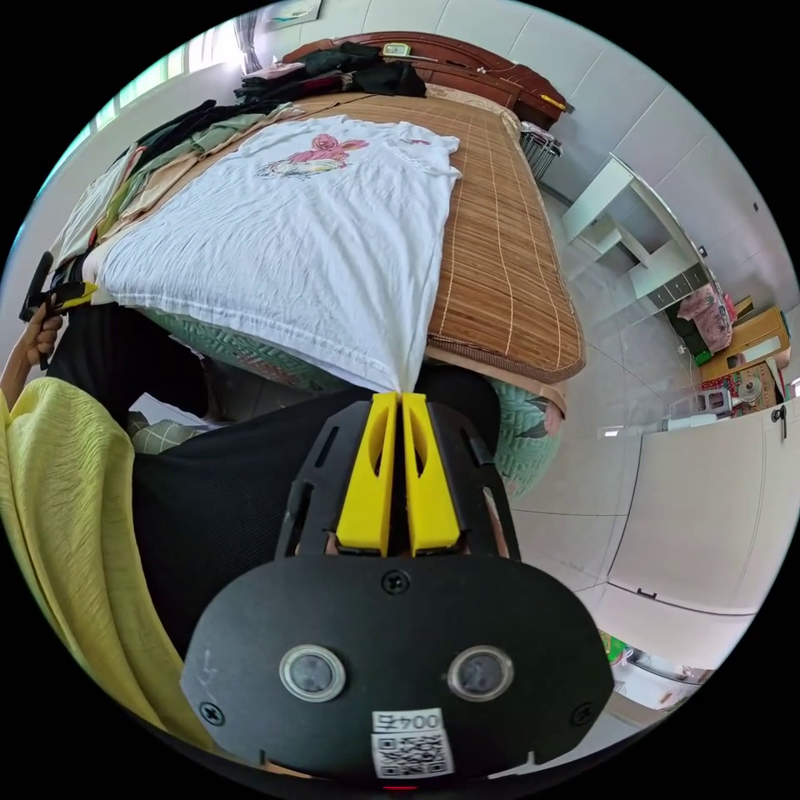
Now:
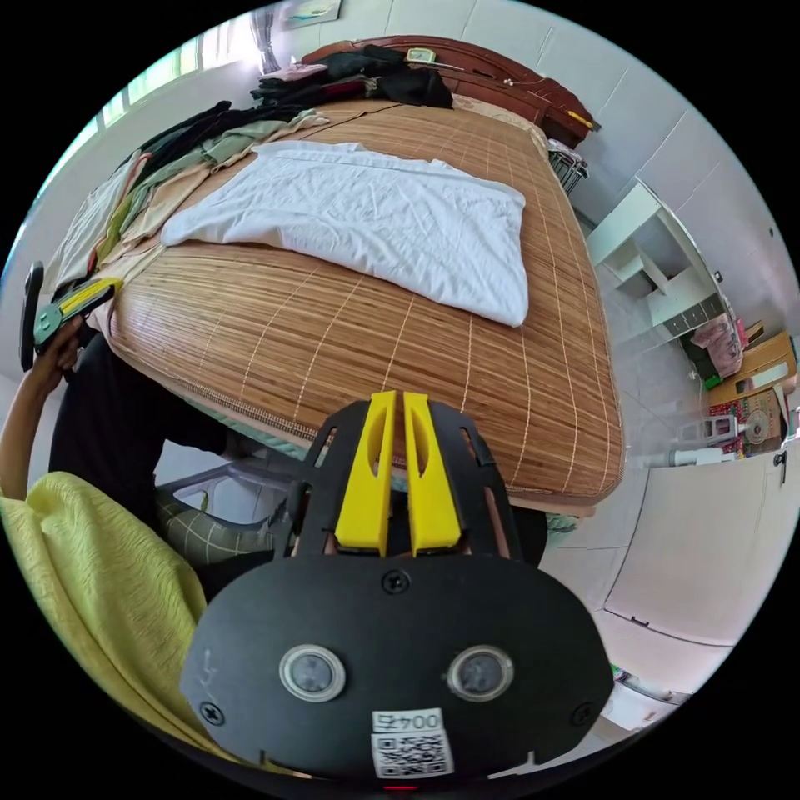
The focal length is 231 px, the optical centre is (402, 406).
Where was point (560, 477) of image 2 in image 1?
[500, 338]
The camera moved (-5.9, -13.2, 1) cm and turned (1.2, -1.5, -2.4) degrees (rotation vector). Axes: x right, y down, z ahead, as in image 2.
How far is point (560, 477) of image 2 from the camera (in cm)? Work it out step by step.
Match in image 1: (500, 338)
Lens distortion: too large to triangulate
Depth by eye ≈ 20.1 cm
